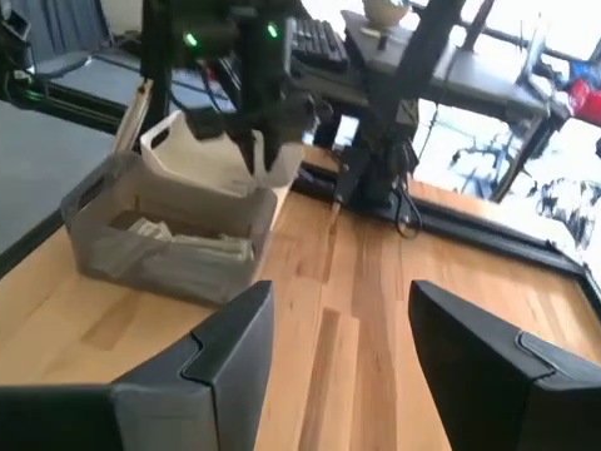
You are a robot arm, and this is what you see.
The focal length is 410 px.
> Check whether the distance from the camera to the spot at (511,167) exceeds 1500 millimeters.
Yes
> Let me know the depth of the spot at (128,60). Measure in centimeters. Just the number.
325.8
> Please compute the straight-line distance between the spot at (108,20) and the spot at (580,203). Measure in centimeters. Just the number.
384.2
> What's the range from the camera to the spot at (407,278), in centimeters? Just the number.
54.2
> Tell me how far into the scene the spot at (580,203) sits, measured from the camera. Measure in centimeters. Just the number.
275.1
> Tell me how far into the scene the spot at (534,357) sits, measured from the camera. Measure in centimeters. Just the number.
6.5
